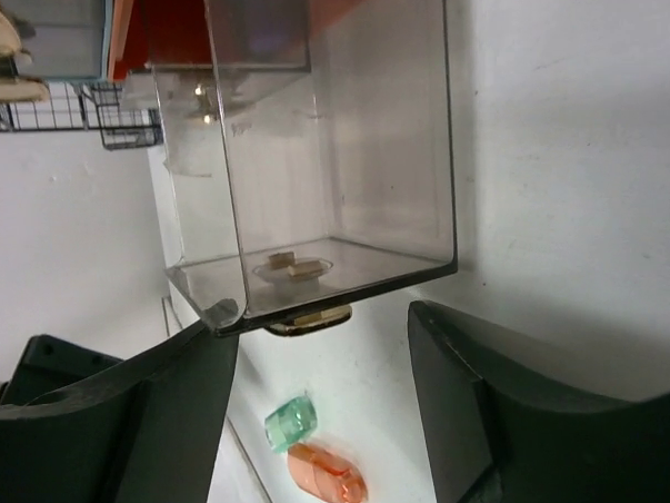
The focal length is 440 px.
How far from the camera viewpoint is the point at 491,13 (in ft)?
0.335

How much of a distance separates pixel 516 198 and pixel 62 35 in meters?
0.146

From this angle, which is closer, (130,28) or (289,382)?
(130,28)

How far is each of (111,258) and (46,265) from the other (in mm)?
116

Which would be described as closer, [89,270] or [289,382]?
[289,382]

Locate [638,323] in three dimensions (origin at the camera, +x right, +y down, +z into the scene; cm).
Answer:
(6.0, 1.4, 8.5)

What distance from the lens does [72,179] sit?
0.844 m

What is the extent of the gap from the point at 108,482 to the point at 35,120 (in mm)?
930

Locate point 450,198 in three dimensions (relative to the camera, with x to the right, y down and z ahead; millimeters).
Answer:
(33, -15, 125)

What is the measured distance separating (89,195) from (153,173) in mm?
217

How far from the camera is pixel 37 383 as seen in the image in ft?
1.008

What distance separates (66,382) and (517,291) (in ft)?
1.075

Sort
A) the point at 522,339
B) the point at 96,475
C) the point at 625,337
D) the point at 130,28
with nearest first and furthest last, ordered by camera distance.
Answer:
the point at 96,475, the point at 625,337, the point at 522,339, the point at 130,28

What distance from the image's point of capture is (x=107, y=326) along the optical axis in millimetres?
933

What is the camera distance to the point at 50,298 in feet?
2.852

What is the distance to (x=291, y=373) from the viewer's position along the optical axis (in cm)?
28.2

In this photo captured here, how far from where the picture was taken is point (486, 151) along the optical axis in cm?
11.1

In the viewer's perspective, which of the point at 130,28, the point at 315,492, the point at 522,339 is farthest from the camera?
the point at 315,492

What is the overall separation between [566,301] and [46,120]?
94.9 centimetres

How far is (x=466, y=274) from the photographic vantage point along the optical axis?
12.5 centimetres

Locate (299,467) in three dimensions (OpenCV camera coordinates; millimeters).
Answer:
(-21, 130, 261)

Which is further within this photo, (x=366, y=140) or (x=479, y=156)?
(x=366, y=140)

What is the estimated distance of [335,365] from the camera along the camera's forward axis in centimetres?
21.9
